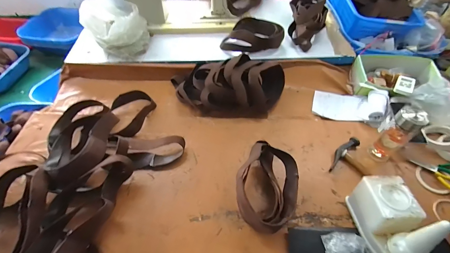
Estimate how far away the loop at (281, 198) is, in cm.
64.6
